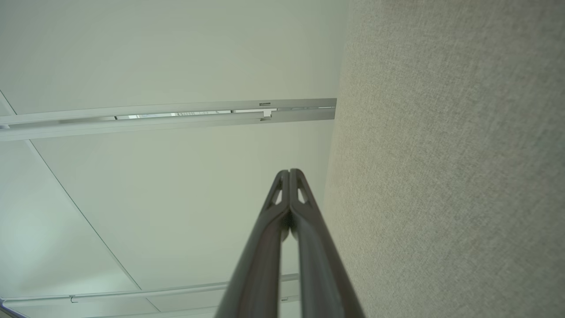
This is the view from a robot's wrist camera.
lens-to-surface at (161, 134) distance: 27.7 in
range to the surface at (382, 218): 9.5 in
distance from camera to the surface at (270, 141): 29.2 in
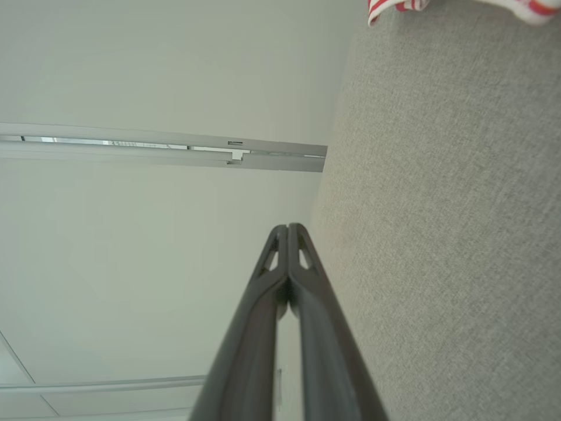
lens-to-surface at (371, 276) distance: 10.1 in
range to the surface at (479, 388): 6.0 in
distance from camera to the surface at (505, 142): 5.5 in
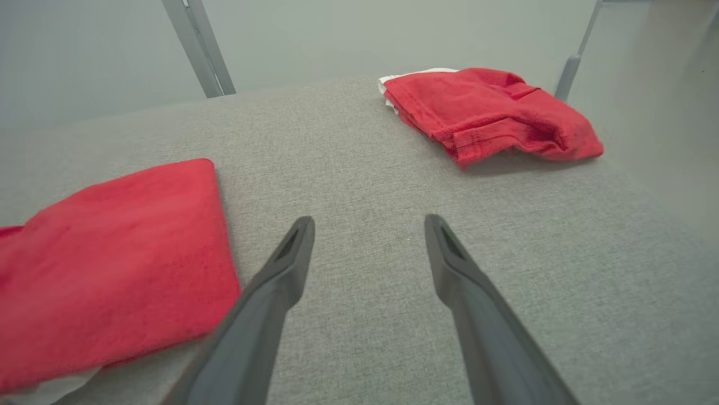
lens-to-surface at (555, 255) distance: 7.2 in
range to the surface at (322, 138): 11.1 in
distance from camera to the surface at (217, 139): 11.5 in
